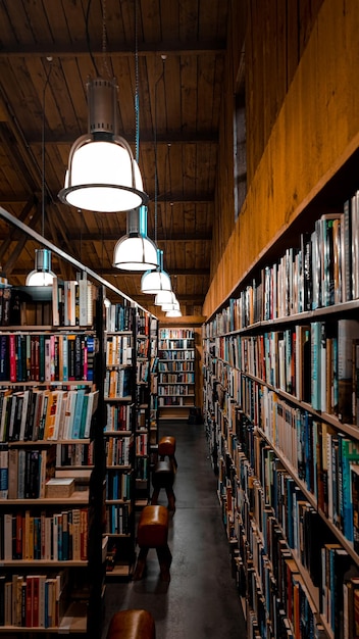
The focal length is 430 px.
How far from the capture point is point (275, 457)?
2.24 m

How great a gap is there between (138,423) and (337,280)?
180 inches

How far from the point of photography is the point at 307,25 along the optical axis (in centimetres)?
178

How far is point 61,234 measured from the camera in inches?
362

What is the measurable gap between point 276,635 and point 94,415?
1547 millimetres

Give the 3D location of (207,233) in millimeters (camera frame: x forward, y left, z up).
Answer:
(9531, -622, 1912)

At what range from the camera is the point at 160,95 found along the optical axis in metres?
5.97

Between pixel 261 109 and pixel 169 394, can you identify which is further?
pixel 169 394

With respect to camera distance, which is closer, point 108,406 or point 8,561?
point 8,561

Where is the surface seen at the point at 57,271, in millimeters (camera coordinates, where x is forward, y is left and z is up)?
(10859, 3080, 1224)

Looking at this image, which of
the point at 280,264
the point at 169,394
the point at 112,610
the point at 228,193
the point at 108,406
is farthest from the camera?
the point at 169,394

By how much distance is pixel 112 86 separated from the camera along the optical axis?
1.85 metres

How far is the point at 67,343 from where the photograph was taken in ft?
8.88

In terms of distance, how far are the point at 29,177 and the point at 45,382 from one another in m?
6.15

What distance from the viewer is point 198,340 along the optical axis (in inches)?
473

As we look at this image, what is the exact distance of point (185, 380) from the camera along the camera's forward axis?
11.8 m

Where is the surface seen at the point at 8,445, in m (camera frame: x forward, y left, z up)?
(2.55, 1.02, -0.75)

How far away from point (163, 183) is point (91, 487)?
6.45 metres

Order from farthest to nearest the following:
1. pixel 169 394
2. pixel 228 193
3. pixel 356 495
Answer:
pixel 169 394 > pixel 228 193 > pixel 356 495

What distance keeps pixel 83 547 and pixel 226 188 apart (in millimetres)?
4459

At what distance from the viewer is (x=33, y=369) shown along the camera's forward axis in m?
2.65

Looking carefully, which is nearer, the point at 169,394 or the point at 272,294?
the point at 272,294

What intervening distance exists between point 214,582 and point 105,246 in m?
7.70
